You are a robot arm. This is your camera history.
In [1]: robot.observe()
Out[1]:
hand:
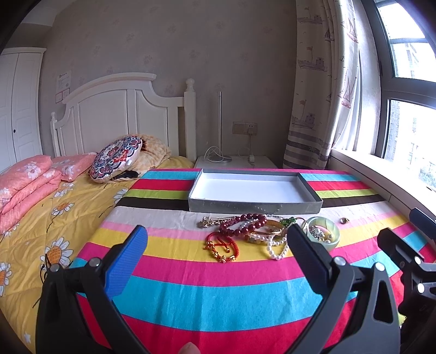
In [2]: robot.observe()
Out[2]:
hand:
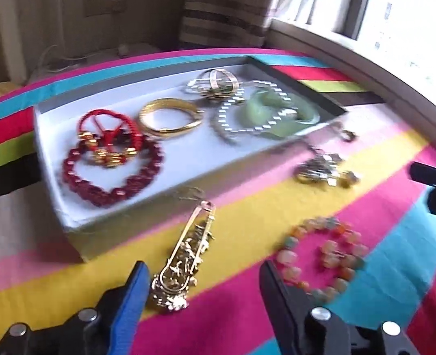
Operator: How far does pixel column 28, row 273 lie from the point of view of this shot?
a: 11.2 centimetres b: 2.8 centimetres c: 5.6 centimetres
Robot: a
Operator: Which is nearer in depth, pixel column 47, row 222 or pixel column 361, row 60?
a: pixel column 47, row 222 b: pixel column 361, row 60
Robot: a
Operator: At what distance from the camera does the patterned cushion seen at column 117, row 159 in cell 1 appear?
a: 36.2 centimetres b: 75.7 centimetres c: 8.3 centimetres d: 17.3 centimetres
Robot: b
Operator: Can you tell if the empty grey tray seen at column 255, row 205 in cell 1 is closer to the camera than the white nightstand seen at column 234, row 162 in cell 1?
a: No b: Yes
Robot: b
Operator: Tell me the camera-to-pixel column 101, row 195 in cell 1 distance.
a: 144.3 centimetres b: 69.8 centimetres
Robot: b
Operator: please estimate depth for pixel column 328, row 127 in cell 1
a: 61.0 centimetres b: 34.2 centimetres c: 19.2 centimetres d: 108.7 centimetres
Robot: a
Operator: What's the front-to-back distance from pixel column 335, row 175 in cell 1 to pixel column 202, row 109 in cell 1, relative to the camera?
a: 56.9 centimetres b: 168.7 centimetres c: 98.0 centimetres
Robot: a
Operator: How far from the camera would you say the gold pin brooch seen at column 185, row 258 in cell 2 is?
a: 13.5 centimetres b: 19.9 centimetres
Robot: a
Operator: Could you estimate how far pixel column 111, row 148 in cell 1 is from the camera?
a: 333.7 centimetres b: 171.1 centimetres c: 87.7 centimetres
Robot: c
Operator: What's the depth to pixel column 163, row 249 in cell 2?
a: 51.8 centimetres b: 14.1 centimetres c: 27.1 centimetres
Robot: b
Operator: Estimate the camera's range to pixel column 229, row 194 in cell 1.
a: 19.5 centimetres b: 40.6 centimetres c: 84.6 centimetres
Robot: b
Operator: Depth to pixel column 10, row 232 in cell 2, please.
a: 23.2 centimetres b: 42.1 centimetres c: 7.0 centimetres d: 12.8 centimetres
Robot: d
